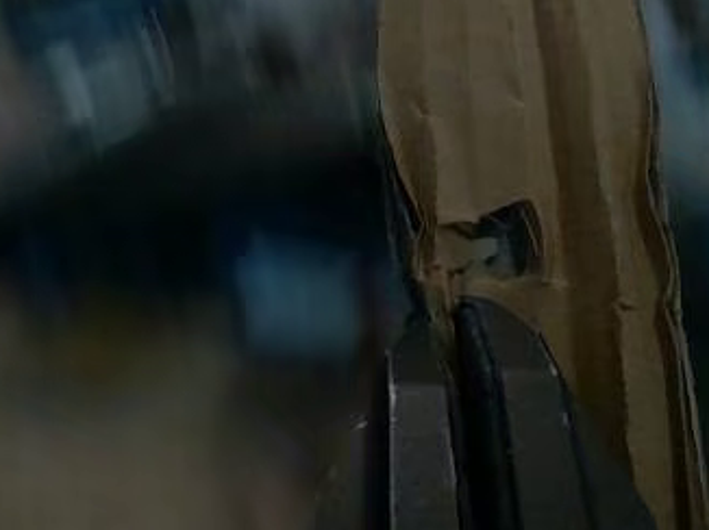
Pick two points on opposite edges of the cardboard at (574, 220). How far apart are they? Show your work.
True size ≈ 3.7 cm
Endpoints: (414, 243), (664, 208)
Size in pixels = √((664 − 414)² + (243 − 208)²) = 252 px
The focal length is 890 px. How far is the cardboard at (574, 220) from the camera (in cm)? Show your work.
Distance = focal length × true size ÷ size in pixels = 890 × 3.7 ÷ 252 = 13.1 cm
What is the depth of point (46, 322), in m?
0.35
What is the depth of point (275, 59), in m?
0.38
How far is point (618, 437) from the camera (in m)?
0.12
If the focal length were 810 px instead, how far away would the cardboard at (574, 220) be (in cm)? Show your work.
Distance = focal length × true size ÷ size in pixels = 810 × 3.7 ÷ 252 = 11.9 cm
